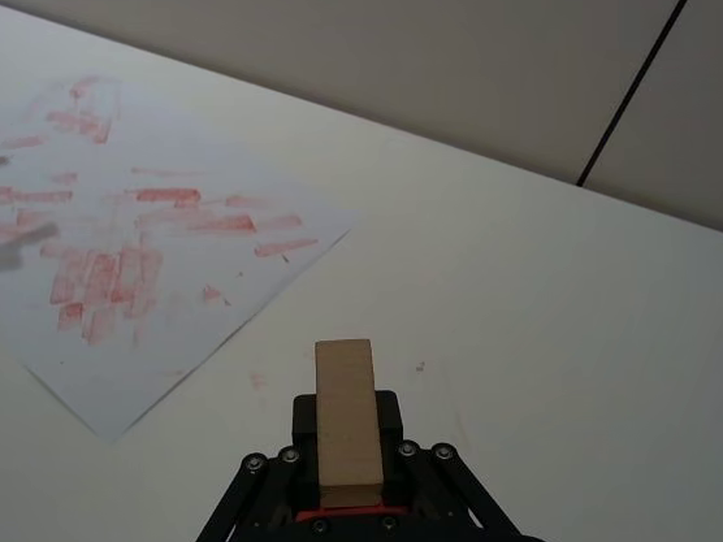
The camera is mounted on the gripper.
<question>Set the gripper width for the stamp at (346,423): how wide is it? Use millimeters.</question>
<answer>approx. 17 millimeters</answer>
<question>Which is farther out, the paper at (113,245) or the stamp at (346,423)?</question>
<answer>the paper</answer>
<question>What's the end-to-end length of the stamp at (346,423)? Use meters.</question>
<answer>approx. 0.049 meters</answer>
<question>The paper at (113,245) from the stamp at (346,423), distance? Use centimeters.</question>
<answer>approx. 23.5 centimeters</answer>
